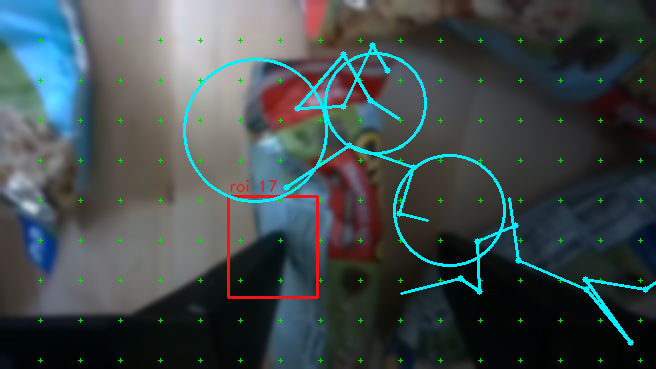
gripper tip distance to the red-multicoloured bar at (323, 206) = 0.032 meters
